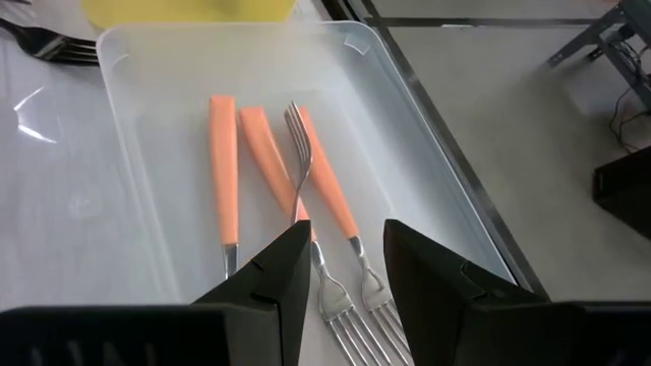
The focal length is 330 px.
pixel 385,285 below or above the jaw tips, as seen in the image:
Below
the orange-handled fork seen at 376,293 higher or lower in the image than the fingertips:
Lower
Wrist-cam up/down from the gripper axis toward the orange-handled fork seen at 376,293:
Down
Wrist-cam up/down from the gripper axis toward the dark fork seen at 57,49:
Up
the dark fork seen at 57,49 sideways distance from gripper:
Left by 7.6 inches
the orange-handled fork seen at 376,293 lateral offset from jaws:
Right by 1.1 inches
